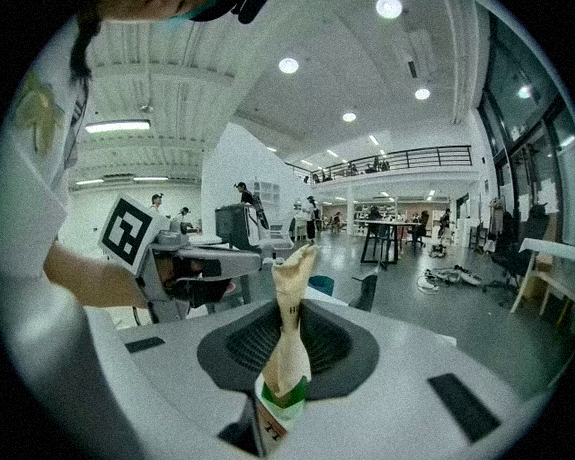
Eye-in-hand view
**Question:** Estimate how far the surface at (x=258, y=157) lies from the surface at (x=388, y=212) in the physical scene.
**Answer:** About 5.57 m

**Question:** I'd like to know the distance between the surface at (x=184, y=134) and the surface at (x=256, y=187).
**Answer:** About 2.26 m

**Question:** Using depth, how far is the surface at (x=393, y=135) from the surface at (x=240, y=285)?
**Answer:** About 7.81 m

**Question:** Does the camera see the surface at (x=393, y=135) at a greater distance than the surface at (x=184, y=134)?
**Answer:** Yes

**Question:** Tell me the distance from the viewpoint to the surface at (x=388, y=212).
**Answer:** About 5.12 m

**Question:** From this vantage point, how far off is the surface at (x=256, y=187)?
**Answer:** About 3.75 m

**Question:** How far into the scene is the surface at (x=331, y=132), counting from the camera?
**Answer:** About 5.80 m

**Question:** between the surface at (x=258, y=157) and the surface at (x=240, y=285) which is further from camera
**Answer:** The surface at (x=258, y=157)

